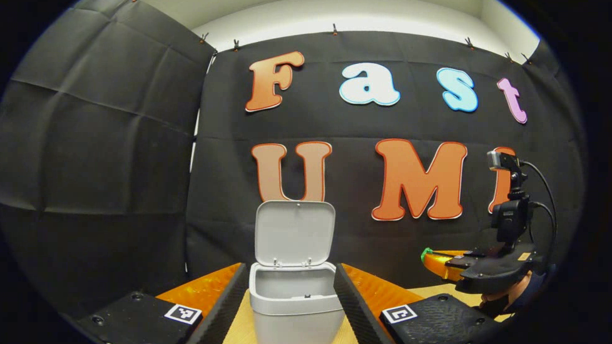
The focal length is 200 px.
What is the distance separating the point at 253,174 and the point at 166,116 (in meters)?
0.511

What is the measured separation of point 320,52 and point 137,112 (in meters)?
0.900

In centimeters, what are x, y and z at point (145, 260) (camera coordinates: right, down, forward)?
(-63.5, 41.7, 53.9)

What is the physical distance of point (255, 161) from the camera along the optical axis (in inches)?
34.58

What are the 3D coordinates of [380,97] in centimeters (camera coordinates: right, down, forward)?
(31.7, -35.0, 74.6)

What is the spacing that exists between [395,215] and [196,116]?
3.516 ft

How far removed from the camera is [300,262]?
20.60 inches

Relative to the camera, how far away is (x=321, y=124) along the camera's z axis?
811mm

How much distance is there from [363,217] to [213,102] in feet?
3.154

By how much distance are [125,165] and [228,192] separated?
482 millimetres

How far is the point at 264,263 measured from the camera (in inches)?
19.57

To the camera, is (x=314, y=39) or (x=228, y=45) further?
(x=228, y=45)

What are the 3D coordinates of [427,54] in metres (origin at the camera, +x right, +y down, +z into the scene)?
(0.603, -0.630, 0.669)

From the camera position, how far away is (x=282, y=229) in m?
0.509

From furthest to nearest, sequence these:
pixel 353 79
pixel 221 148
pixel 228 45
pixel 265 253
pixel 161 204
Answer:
pixel 228 45 > pixel 221 148 > pixel 353 79 > pixel 161 204 > pixel 265 253

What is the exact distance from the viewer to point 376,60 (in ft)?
2.479

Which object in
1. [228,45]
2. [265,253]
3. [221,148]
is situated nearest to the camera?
[265,253]

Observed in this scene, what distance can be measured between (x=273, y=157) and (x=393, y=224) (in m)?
0.578

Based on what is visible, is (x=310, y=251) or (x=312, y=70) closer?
(x=310, y=251)

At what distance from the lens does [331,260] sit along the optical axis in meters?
0.765

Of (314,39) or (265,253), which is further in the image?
(314,39)

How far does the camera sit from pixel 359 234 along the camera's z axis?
0.735m

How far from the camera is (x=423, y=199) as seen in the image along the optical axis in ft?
2.157
